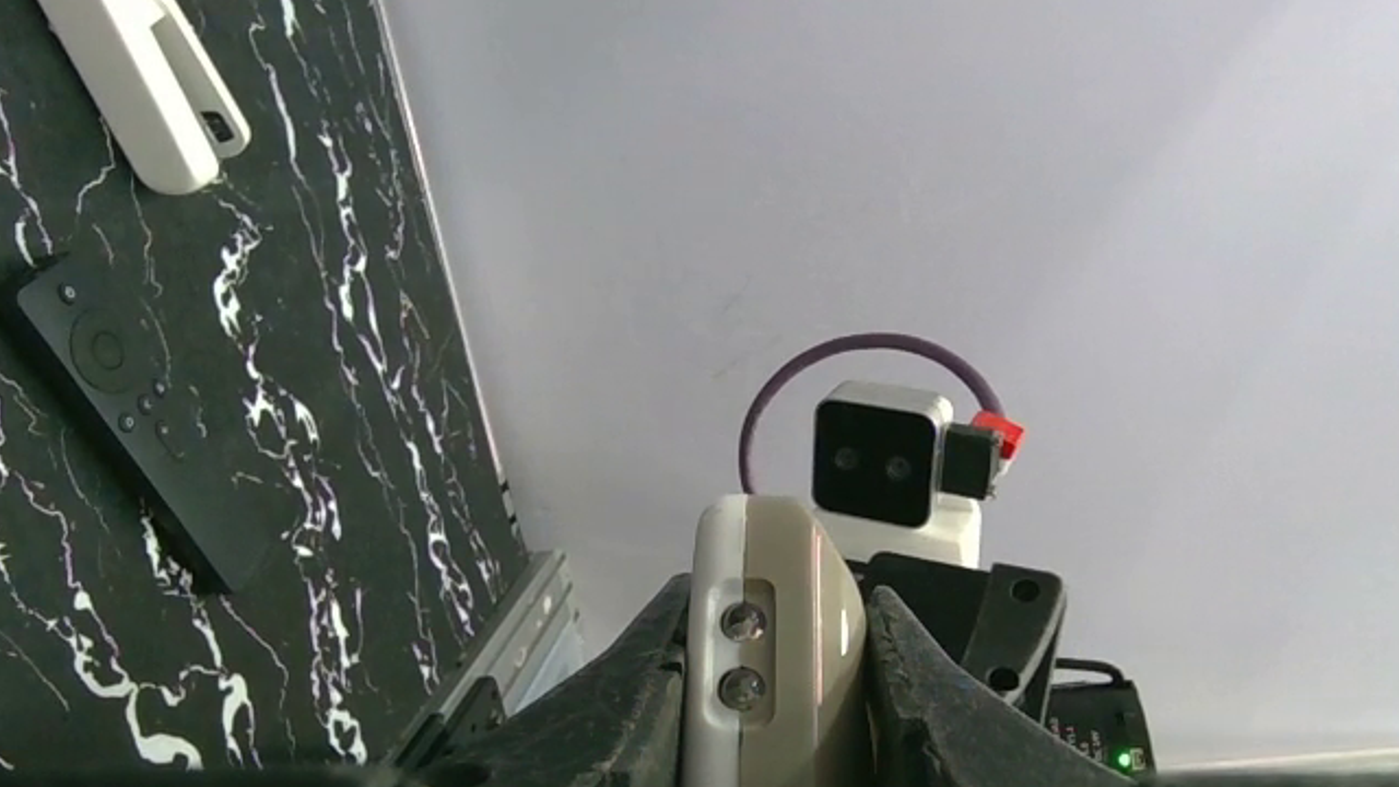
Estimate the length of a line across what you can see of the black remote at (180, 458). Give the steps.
Physical span: about 15.3 cm
Edges: (42, 272), (259, 565)
Span in pixels = sqrt((259 - 42)^2 + (565 - 272)^2) = 365 px
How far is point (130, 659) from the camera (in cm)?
36.6
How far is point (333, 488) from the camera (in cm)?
51.7
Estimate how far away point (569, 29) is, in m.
0.689
